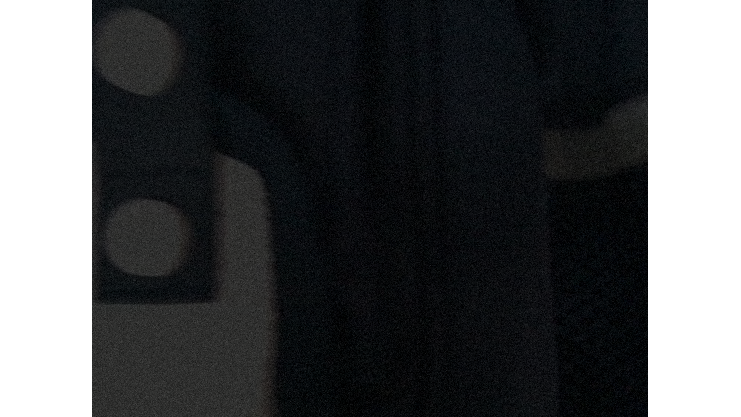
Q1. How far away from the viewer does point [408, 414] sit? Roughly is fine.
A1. 10 cm

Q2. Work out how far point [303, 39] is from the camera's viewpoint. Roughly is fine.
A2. 11 cm

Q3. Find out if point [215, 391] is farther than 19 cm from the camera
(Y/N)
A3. N

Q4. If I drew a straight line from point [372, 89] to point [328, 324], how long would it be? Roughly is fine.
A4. 4 cm

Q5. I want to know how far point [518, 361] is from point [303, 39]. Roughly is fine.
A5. 7 cm

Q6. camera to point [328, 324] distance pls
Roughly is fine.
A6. 10 cm

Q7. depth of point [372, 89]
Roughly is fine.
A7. 11 cm

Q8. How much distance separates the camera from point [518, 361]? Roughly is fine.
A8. 10 cm

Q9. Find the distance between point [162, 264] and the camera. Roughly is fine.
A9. 10 cm

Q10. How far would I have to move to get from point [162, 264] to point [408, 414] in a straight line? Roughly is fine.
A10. 5 cm

